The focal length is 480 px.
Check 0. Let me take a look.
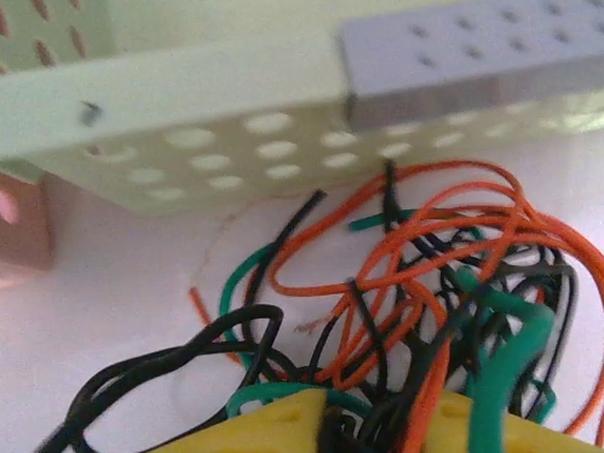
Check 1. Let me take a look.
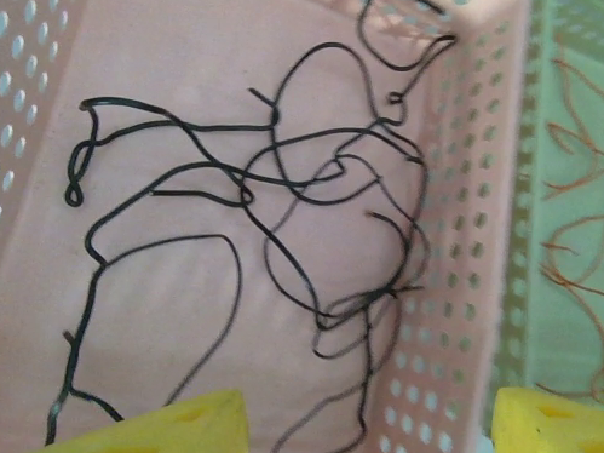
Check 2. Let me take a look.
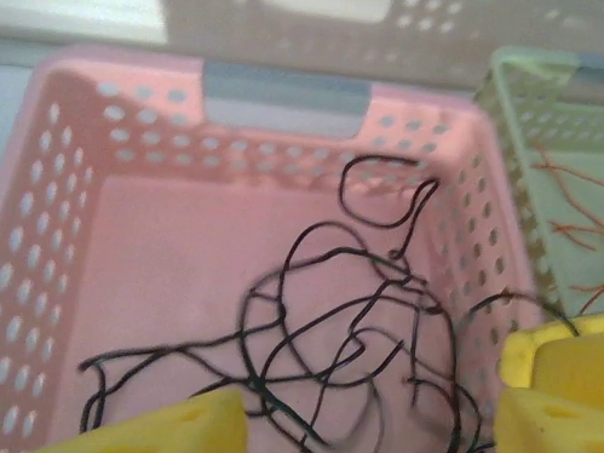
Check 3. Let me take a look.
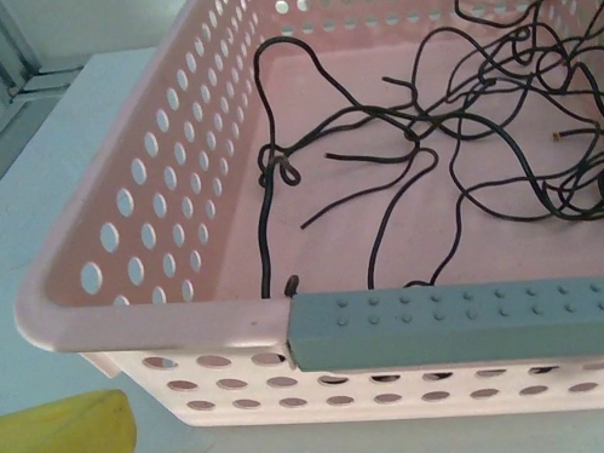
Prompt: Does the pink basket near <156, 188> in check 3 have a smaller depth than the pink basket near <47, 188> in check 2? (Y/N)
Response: Y

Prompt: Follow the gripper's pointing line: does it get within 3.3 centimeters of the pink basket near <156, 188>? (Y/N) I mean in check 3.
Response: N

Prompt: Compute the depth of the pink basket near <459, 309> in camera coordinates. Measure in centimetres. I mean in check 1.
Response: 22.8

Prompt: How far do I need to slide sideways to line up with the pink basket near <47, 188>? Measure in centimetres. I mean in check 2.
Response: 13.1 to the left

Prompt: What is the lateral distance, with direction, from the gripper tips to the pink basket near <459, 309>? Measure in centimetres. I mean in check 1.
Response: 4.4 to the right

